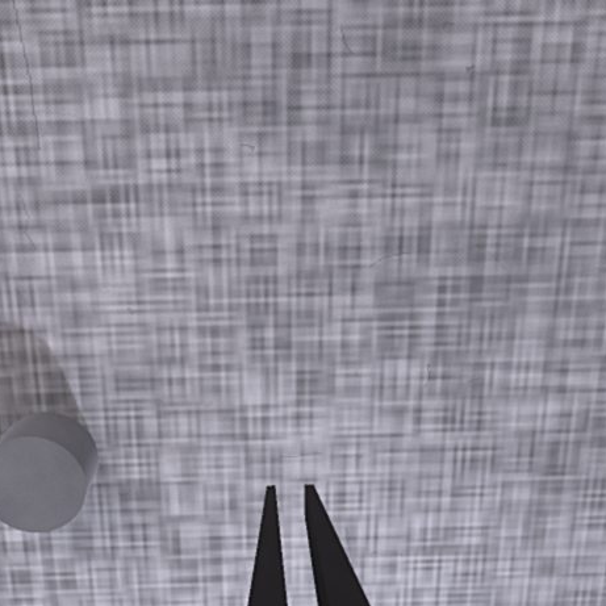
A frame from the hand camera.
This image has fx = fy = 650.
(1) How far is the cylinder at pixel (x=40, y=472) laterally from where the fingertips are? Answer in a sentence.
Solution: It's 0.105 m to the left.
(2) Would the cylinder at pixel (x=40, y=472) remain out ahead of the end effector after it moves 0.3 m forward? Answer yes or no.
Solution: no
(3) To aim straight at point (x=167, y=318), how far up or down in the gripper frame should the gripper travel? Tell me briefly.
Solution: Target offset 0.007 m up.
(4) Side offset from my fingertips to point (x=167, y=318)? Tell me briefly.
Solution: Close to 0.048 m to the left.
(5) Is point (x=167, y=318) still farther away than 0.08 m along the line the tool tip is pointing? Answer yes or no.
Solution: yes
